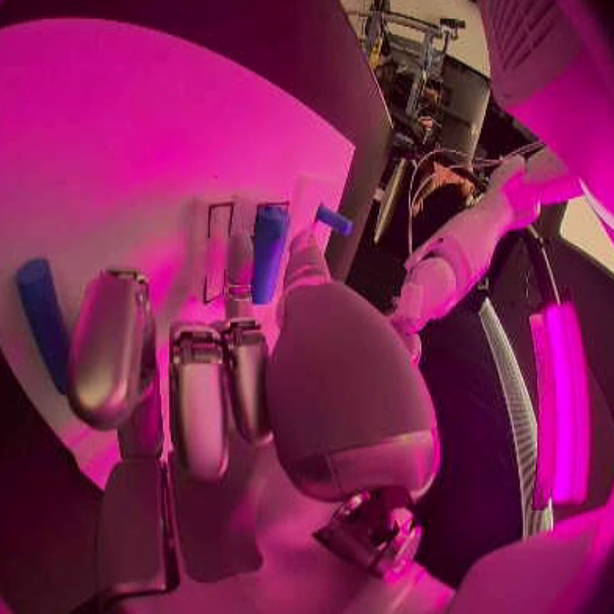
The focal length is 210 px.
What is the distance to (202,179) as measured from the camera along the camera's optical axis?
98 millimetres

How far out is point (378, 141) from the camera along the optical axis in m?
0.416

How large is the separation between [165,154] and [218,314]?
107mm

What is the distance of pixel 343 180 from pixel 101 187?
0.310m

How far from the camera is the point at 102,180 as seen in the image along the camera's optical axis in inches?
2.03

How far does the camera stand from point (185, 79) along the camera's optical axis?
0.063 m

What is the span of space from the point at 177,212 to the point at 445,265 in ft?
1.339

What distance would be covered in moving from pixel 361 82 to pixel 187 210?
279mm

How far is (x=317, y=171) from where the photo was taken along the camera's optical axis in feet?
0.699

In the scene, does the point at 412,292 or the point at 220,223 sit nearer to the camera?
the point at 220,223

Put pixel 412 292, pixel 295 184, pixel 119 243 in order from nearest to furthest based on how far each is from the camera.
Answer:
pixel 119 243
pixel 295 184
pixel 412 292

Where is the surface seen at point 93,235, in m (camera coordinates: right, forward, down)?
(-0.088, 0.056, -0.024)

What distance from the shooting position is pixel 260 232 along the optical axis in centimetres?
13.4

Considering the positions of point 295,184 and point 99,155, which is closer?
point 99,155

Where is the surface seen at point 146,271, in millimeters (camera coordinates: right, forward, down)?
(-83, 88, -15)

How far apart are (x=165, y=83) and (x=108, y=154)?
0.035 m

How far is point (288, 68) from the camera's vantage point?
0.373 ft

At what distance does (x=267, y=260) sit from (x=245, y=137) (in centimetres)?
6.9

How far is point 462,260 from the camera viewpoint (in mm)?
341

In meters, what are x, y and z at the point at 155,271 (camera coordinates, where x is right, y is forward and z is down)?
(-0.081, 0.094, -0.015)

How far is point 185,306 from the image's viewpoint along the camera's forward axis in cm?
12.5

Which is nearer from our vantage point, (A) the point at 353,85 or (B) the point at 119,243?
(B) the point at 119,243

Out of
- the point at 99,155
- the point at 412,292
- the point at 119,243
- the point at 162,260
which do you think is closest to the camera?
the point at 99,155
